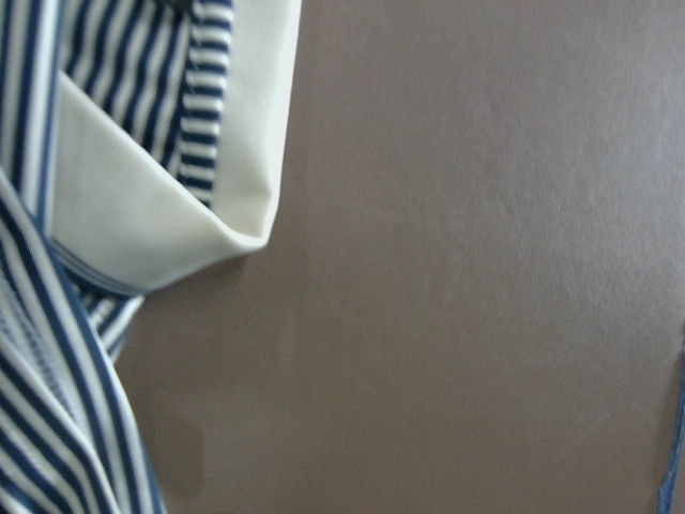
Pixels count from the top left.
the spot at pixel (295, 477) vs the spot at pixel (93, 161), which is further away
A. the spot at pixel (93, 161) B. the spot at pixel (295, 477)
Answer: B.
The spot at pixel (282, 479) or the spot at pixel (531, 441), which one's closer?
A. the spot at pixel (531, 441) B. the spot at pixel (282, 479)
Answer: B.
What distance separates the spot at pixel (430, 278) from the spot at pixel (282, 479)?
A. 48 millimeters B. 27 millimeters C. 15 millimeters D. 88 millimeters
Answer: D.
Could you work out the distance between the spot at pixel (295, 477) and the spot at pixel (457, 431)?
A. 64 millimeters B. 31 millimeters
Answer: A.
What depth would a depth sensor at the camera report for the spot at pixel (508, 70)?
A. 285 millimeters B. 190 millimeters
Answer: B.
Now find how far the spot at pixel (508, 70) is from the spot at pixel (531, 441).
A. 220 millimeters B. 149 millimeters
Answer: B.
